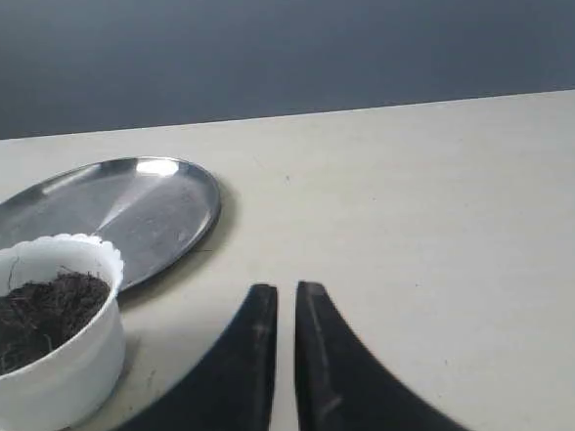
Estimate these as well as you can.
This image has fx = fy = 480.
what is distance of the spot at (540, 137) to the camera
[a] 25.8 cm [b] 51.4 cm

b

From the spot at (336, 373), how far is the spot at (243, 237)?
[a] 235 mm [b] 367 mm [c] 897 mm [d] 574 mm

b

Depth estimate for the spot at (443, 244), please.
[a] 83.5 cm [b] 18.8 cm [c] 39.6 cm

c

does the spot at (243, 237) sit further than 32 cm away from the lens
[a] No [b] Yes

b

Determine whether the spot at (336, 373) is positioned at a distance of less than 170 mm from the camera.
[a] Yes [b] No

a

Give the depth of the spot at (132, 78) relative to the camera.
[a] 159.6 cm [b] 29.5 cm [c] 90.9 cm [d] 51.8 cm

c

